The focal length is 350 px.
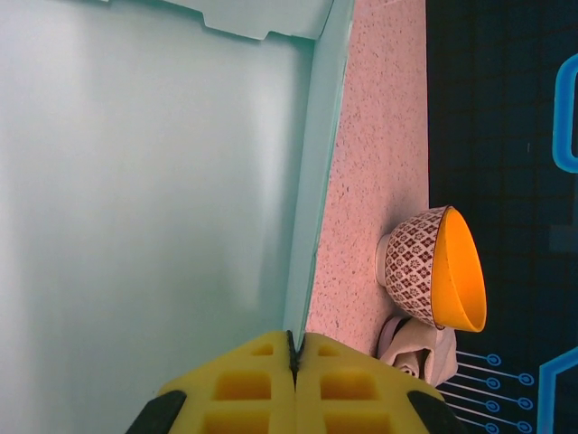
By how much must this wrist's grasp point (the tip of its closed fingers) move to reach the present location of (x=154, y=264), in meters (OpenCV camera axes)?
(-0.054, -0.017, 0.045)

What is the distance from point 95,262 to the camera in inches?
4.97

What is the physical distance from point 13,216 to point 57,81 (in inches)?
1.81

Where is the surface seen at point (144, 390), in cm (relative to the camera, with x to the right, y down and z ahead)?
(-5.8, 6.7, 13.9)

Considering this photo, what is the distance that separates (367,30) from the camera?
309 millimetres

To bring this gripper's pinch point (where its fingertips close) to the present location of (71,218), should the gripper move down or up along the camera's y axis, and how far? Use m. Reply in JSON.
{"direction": "up", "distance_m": 0.035}

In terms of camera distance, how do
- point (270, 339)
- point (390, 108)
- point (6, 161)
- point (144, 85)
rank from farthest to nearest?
point (390, 108)
point (144, 85)
point (6, 161)
point (270, 339)

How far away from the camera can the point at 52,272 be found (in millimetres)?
117

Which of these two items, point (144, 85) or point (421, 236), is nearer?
point (144, 85)

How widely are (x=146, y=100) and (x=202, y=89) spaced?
22 mm

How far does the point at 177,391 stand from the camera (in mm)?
63

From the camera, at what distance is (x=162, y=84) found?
13.2 cm

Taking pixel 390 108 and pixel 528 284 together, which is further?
pixel 528 284

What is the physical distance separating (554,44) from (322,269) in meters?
0.385

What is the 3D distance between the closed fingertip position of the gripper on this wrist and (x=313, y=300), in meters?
0.161

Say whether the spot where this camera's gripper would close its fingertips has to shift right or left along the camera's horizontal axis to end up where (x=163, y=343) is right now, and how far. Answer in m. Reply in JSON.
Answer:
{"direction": "left", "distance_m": 0.053}

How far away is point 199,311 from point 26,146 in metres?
0.084

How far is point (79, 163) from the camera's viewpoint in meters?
0.121

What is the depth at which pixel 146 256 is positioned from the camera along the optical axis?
0.447 feet

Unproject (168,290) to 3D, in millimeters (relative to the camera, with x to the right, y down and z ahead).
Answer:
(-49, 28, 141)

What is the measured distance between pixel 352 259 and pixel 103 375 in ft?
0.697

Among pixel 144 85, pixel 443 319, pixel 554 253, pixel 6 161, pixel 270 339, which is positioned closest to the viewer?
pixel 270 339

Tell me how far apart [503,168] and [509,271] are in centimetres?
13.6

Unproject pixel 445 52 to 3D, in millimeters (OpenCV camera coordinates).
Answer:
(202, -218, 455)

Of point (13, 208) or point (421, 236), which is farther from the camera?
point (421, 236)

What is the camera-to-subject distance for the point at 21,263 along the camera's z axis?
0.110 metres

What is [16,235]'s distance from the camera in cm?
10.8
